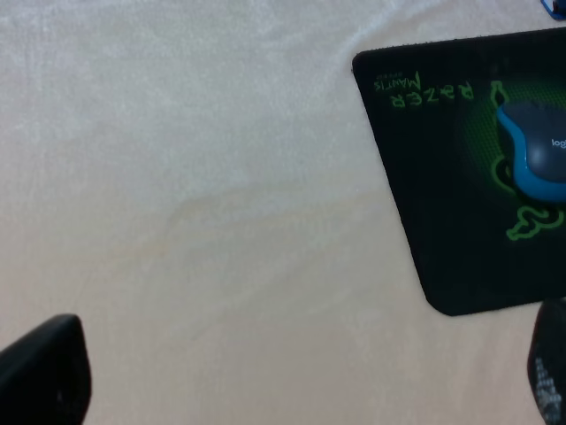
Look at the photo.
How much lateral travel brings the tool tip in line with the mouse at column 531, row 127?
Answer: 17.7 cm right
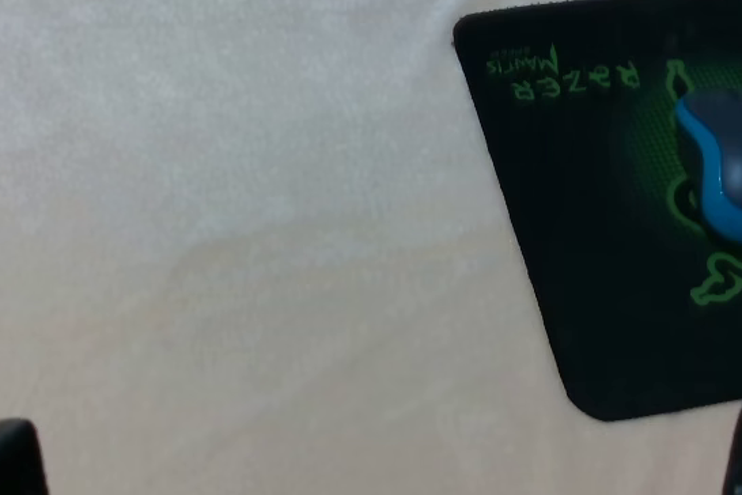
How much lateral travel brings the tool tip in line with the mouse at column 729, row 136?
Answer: 17.6 cm right
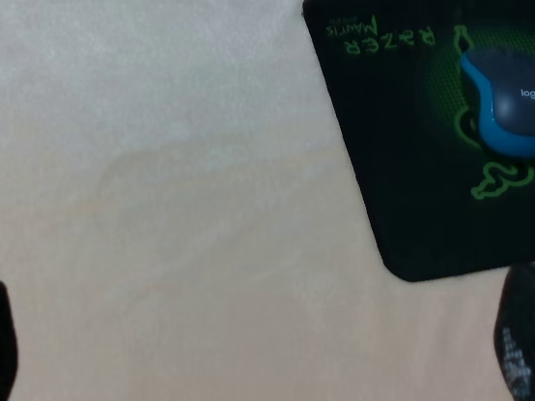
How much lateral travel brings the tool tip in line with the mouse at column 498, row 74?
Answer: 17.8 cm right
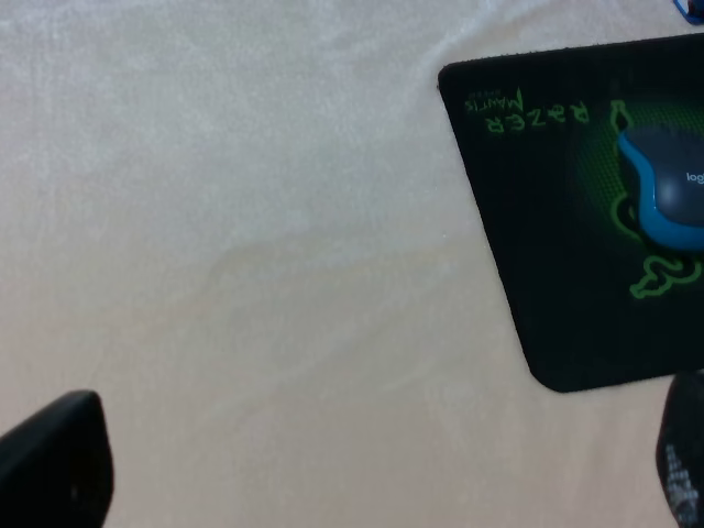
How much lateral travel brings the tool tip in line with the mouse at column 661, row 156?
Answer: 17.7 cm right
